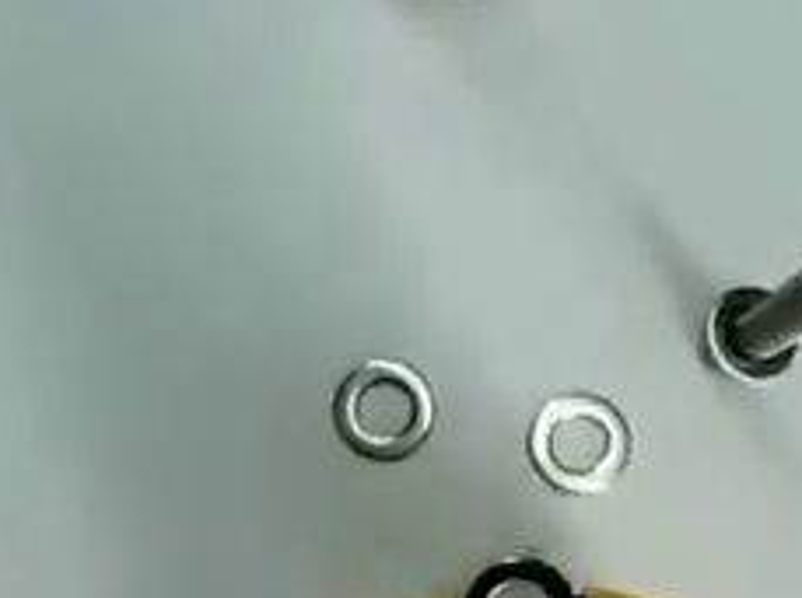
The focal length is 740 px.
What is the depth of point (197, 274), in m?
0.153
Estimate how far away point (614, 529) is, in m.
0.138
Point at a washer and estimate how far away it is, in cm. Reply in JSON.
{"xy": [565, 410], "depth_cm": 14.5}
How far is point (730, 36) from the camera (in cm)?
17.0
